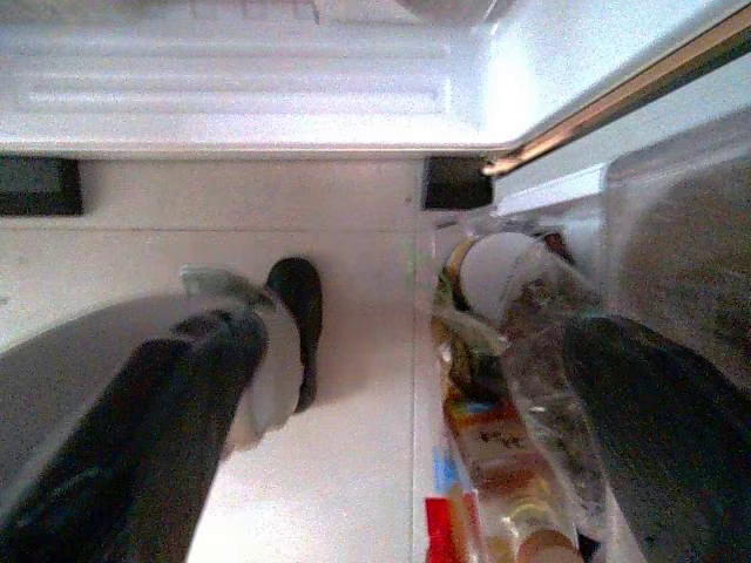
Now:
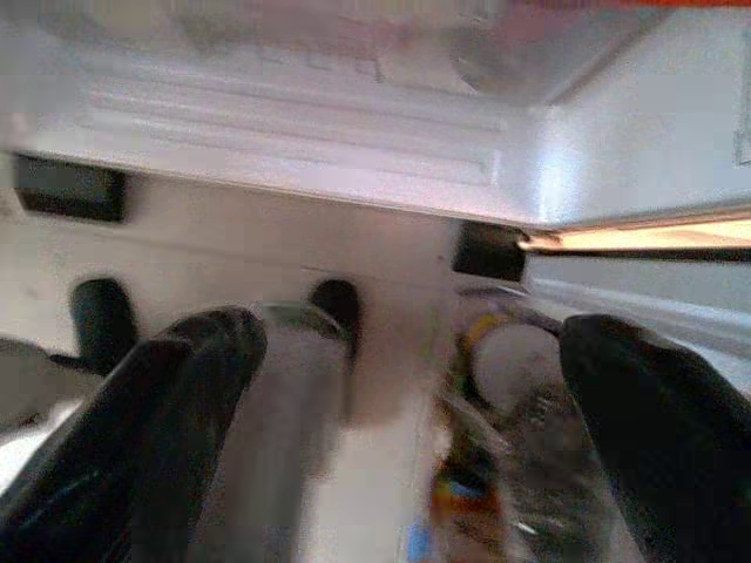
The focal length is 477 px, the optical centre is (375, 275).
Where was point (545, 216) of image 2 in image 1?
[502, 135]
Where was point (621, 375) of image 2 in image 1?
on the gripper
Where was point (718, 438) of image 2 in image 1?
on the gripper
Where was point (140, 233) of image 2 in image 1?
[101, 222]
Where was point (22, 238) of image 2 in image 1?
out of view
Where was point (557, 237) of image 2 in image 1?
[517, 154]
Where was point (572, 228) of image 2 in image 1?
[529, 141]
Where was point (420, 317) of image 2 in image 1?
[398, 263]
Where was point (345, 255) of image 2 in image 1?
[313, 212]
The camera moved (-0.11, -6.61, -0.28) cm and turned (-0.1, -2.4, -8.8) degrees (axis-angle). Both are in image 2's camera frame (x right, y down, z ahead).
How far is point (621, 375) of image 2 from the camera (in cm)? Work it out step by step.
In image 1: it moves with the camera, so can't triangulate
Estimated depth ≈ 8.0 cm
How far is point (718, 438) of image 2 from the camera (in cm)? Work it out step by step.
In image 1: it moves with the camera, so can't triangulate
Estimated depth ≈ 6.2 cm
